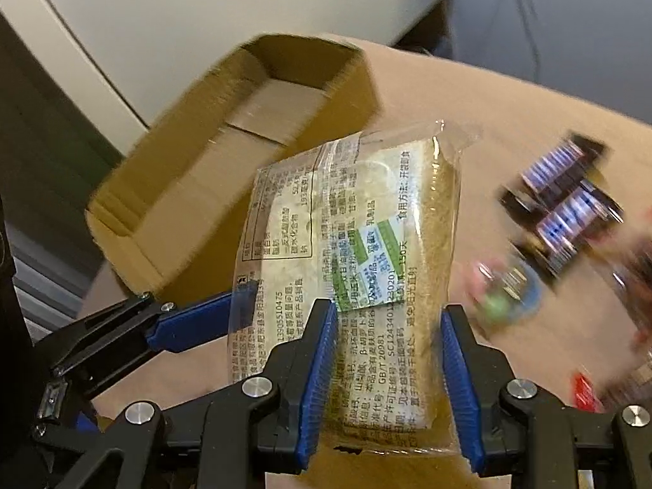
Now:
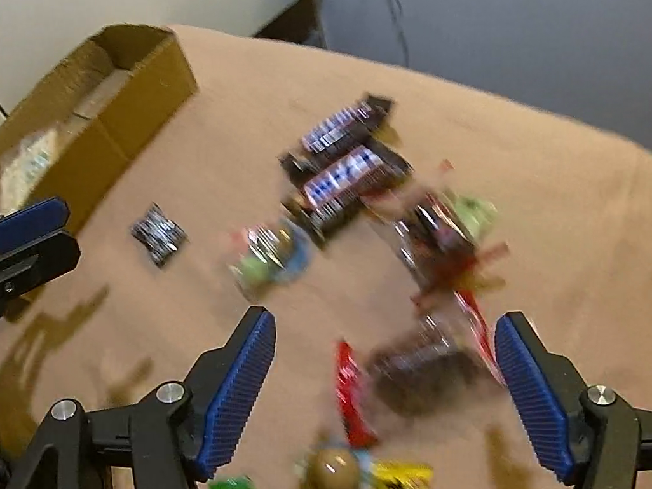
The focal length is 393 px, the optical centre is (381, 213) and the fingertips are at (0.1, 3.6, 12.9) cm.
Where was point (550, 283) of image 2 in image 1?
out of view
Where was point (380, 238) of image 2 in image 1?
[600, 278]
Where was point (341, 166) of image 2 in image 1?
[567, 208]
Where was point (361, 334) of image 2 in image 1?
[591, 368]
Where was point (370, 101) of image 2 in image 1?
[578, 141]
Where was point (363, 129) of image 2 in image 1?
[580, 171]
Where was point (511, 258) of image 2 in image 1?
out of view
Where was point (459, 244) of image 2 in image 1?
out of view
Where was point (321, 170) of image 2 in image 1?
[550, 212]
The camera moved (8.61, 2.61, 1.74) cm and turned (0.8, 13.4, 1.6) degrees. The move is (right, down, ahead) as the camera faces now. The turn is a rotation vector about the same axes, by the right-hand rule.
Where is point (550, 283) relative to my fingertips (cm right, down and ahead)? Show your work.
In image 1: out of view, so can't triangulate
Depth by eye ≈ 20.1 cm
Right of the camera ≈ 9.4 cm
Down from the camera ≈ 3.9 cm
From the fingertips = (right, down, depth) - fingertips = (9.4, 3.9, 20.1) - (0.1, 3.6, 12.9) = (9.3, 0.3, 7.2) cm
Would the fingertips close on that exact spot? no
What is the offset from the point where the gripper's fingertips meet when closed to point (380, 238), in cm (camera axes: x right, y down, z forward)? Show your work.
In image 1: (600, 278)
Lens distortion: too large to triangulate
Depth by eye ≈ 22.6 cm
Right of the camera = (x - centre x) * depth / focal length = (380 - 381) * 22.6 / 393 = -0.1 cm
Down from the camera = (y - centre y) * depth / focal length = (238 - 213) * 22.6 / 393 = 1.4 cm
From the fingertips = (right, down, depth) - fingertips = (-0.1, 1.4, 22.6) - (0.1, 3.6, 12.9) = (-0.2, -2.2, 9.7) cm
Would the fingertips close on that exact spot? no
